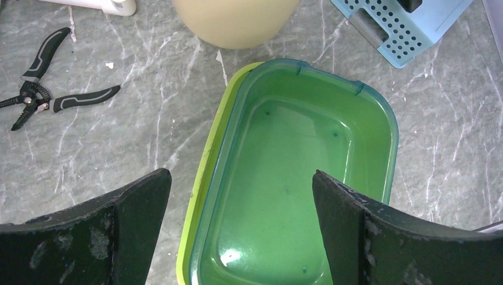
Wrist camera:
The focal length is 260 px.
Which direction, left or right, would the pliers seen at (34,96) travel in this view if relocated to the gripper's other side?
Right
If someone accidentally deleted half the image and the part of the light blue basket seen at (414,29) survived, which half went, left or right?
Left
